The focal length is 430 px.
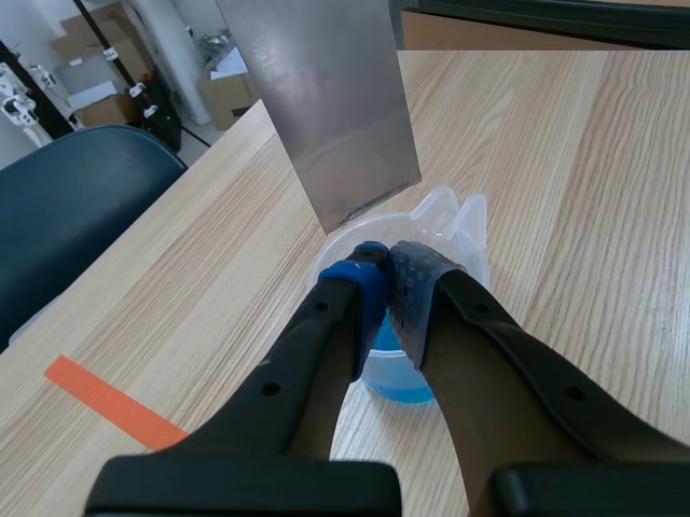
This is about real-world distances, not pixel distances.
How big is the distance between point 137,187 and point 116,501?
526mm

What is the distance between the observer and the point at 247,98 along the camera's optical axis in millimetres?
2013

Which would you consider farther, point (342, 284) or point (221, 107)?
point (221, 107)

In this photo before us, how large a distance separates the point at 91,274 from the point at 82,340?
0.275 feet

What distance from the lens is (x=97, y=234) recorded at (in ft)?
1.612

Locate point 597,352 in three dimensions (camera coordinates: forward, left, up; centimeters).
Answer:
(25.6, -15.2, -5.3)

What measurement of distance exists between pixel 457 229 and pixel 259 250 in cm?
20.5

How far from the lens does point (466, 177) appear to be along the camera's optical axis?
38.4 centimetres

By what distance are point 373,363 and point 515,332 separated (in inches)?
4.68

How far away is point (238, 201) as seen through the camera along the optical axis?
0.439 metres

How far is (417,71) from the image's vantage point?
1.733 ft

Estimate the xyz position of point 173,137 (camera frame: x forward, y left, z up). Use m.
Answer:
(1.941, 0.808, 0.595)

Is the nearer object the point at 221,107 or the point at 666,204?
the point at 666,204

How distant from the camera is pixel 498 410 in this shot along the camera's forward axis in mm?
70

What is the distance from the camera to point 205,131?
2.169 m

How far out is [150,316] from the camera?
1.186 feet

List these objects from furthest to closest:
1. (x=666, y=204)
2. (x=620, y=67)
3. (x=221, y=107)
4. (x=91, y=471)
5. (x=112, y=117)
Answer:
(x=221, y=107)
(x=112, y=117)
(x=620, y=67)
(x=666, y=204)
(x=91, y=471)

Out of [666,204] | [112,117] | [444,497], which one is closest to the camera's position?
[444,497]

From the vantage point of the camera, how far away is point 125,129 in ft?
1.583

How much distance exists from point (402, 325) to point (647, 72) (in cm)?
47.6

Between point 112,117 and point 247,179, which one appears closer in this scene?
point 247,179

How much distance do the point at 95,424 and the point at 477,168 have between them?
1.224ft

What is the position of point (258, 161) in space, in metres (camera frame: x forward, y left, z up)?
(0.479, 0.102, 0.119)
